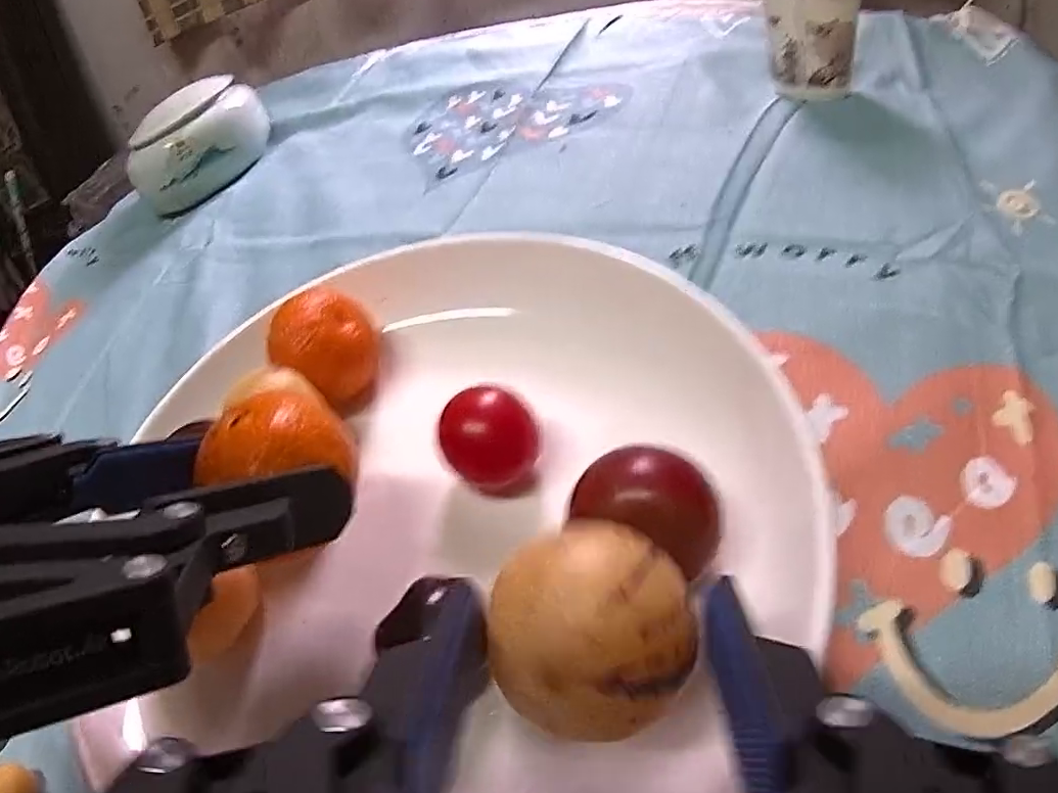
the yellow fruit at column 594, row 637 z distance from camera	91 mm.
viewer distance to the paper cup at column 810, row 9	300 mm.
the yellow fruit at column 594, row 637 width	35 mm.
